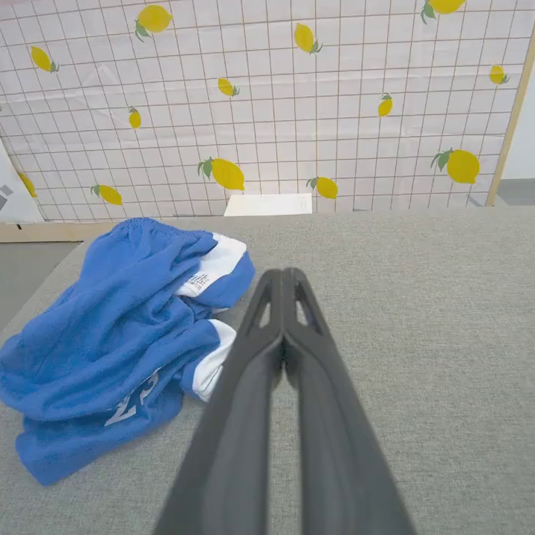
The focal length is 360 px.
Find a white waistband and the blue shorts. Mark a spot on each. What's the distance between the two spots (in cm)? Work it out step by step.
White waistband: at (224, 258), depth ~ 30.6 cm
Blue shorts: at (114, 334), depth ~ 23.6 cm
Difference across the image ~ 8.0 cm
Depth difference = 30.6 - 23.6 = 7.0 cm
Distance = sqrt(difference across the image**2 + depth difference**2) = sqrt(8.0**2 + 7.0**2) = 10.6 cm
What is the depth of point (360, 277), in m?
0.337
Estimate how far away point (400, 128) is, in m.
0.845
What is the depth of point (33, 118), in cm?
88.6
